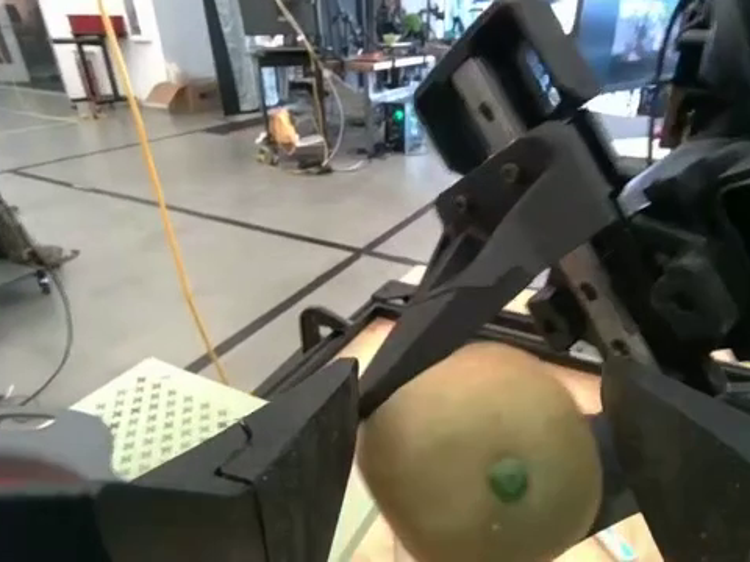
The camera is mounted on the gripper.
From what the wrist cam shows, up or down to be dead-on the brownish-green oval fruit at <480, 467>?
Down
